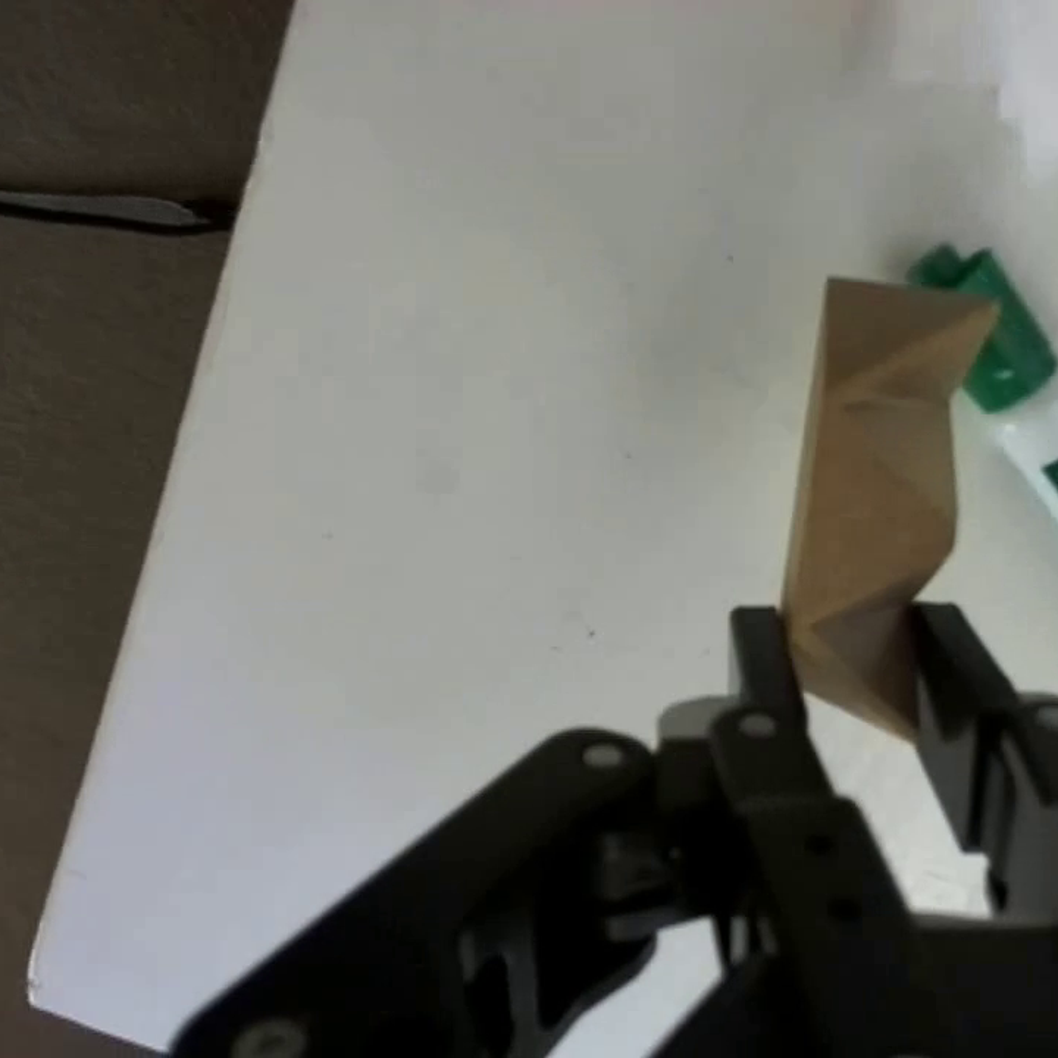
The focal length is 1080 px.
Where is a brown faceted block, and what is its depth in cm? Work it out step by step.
Pixel: (880, 457)
Edge pixels: (835, 706), (913, 288)
Size in the image = √((913 - 835)² + (706 - 288)²) = 425 px
Real size ≈ 6.2 cm
Depth = focal length × real size / size in the image = 1080 × 6.2 / 425 = 15.8 cm
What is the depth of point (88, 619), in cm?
133.9
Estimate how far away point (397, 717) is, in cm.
22.0
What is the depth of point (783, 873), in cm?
9.3
